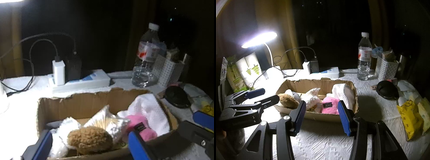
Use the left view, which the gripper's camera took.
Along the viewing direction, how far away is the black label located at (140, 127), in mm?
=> 244 mm.
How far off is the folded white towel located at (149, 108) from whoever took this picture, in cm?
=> 25.4 cm.
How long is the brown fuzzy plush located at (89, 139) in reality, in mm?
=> 59 mm.
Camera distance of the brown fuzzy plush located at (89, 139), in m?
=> 0.162 m.
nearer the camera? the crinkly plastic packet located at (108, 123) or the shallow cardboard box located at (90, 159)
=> The shallow cardboard box.
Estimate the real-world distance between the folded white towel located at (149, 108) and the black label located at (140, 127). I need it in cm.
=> 4.3 cm.
